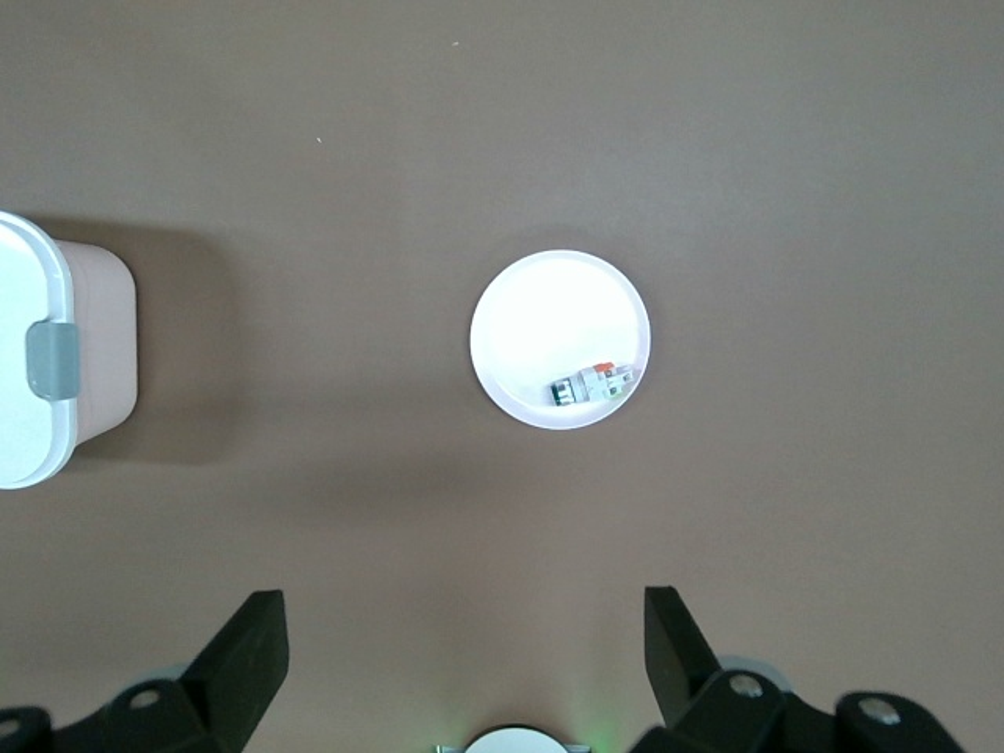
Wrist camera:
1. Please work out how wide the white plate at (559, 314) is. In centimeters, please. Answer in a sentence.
The physical width of the white plate at (559, 314) comes out to 18.5 centimetres.
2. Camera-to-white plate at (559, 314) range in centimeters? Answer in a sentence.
Seen from the camera, the white plate at (559, 314) lies at a depth of 63.2 centimetres.
